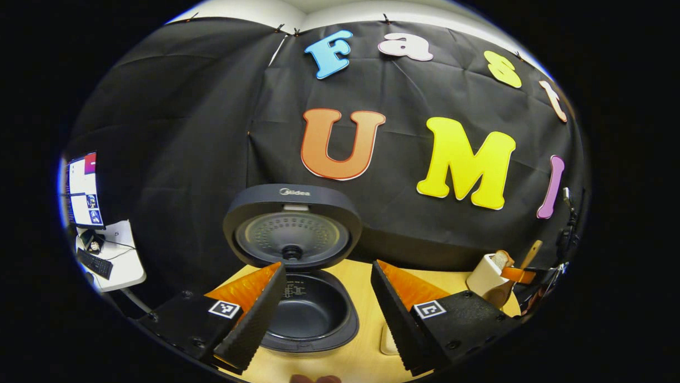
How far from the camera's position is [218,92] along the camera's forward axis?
0.545 meters

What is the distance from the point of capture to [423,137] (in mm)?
494

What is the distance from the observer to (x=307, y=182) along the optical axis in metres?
0.662

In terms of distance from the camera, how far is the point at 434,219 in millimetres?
516

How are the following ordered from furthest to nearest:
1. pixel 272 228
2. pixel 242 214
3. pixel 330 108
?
pixel 330 108 → pixel 272 228 → pixel 242 214

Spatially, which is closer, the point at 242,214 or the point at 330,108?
the point at 242,214

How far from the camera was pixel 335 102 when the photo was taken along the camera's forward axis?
1.999 ft

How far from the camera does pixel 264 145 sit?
2.300ft

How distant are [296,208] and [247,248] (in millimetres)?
164

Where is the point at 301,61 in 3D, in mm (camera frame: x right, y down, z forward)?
(-178, -733, 642)

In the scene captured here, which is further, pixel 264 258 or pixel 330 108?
pixel 330 108

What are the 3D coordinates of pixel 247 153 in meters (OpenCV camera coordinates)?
(-0.434, -0.208, 0.742)

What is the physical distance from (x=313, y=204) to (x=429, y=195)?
44.2cm

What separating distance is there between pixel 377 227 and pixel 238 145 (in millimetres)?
716

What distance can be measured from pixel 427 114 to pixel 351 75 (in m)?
0.354

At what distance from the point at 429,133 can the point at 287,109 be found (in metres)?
0.577

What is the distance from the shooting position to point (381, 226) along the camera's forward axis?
0.578 m

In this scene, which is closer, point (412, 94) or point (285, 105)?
point (412, 94)

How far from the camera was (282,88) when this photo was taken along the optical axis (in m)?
0.671

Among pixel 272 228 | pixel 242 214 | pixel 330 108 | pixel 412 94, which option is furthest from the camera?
pixel 330 108

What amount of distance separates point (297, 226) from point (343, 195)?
9.0 cm

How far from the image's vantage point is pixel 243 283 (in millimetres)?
95

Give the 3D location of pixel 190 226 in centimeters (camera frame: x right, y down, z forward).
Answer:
(-68.3, 18.3, 58.6)
